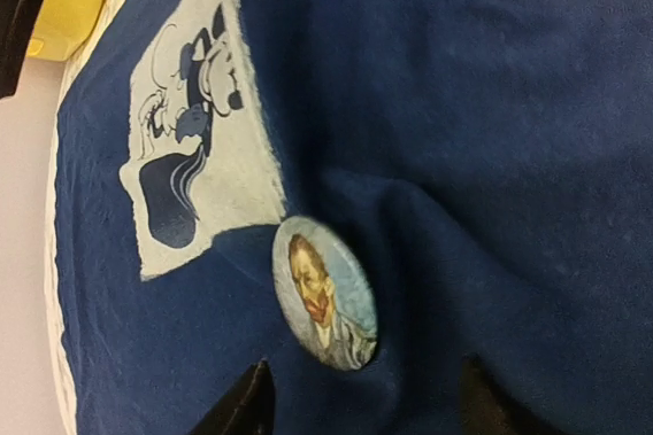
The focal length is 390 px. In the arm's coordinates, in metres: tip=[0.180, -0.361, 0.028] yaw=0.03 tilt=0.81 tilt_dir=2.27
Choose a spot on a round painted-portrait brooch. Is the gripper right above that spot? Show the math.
Round painted-portrait brooch: at (324, 293)
Spot straight below the gripper: (390, 371)
Error right in the image ≈ -0.007 m
Error up in the image ≈ 0.025 m
Image right, in the arm's axes = (cos(yaw), sin(yaw)) = (cos(0.03), sin(0.03)) = (1.000, 0.030)
Image up, in the arm's axes = (-sin(yaw), cos(yaw)) = (-0.030, 1.000)
Move = error right · image right + error up · image up = -0.007 · (1.000, 0.030) + 0.025 · (-0.030, 1.000) = (-0.008, 0.025) m
New position = tip + move = (0.180, -0.361) + (-0.008, 0.025) = (0.172, -0.336) m
Length of the move = √((-0.008)² + 0.025²) = 0.026 m
Lined up (within 0.02 m)? 0.026 ≥ 0.02, so no
